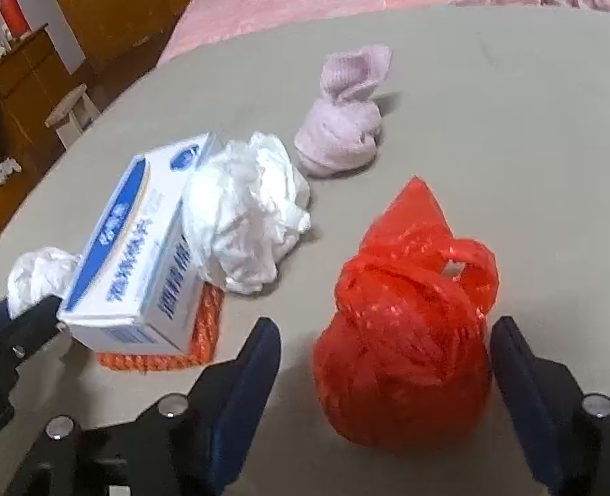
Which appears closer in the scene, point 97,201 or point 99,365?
point 99,365

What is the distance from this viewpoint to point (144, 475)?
0.06m

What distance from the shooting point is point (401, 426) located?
0.10 meters

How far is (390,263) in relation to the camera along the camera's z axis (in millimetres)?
110

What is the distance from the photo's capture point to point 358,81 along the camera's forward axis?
0.20 m

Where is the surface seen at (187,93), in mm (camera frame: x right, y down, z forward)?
(-116, -142, 362)

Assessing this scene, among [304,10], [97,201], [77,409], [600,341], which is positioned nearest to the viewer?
[600,341]

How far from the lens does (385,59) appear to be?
199mm

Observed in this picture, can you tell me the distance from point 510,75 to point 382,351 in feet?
0.69

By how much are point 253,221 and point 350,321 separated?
0.06 metres

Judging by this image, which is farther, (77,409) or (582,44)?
(582,44)

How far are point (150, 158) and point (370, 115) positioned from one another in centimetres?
11.6

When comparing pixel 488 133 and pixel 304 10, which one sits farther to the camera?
pixel 304 10

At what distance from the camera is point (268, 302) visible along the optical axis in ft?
0.58

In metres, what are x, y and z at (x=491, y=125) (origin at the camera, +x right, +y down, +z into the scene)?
(0.098, -0.066, 0.197)

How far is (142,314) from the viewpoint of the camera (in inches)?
5.36

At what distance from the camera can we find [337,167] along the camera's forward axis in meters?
0.20

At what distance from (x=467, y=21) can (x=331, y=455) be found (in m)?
0.32

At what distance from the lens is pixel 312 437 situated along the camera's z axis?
0.431 feet

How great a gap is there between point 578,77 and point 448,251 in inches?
7.35

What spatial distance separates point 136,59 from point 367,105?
3309 mm

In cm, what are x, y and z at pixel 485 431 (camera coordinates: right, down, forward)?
(5.4, 5.9, 11.1)

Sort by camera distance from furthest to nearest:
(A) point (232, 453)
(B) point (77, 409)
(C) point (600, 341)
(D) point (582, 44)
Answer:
(D) point (582, 44) → (B) point (77, 409) → (C) point (600, 341) → (A) point (232, 453)
